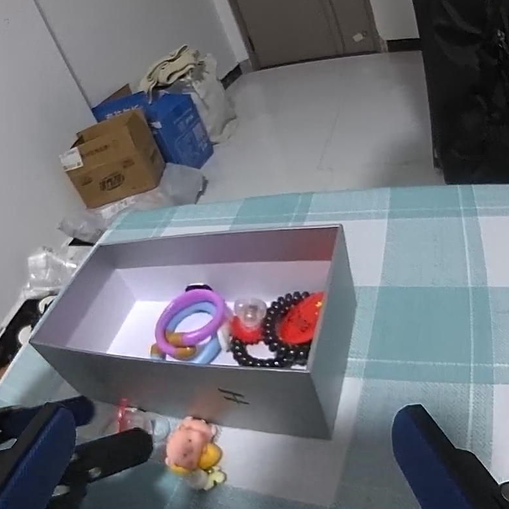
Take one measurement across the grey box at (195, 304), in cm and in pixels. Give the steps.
Physical size ≈ 11.4 cm
Opposite edges: (179, 416), (206, 233)
Size in pixels = √((206 − 179)² + (416 − 233)²) = 185 px
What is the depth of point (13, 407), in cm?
20.5
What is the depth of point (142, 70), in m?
1.541
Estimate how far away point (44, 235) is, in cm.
117.3
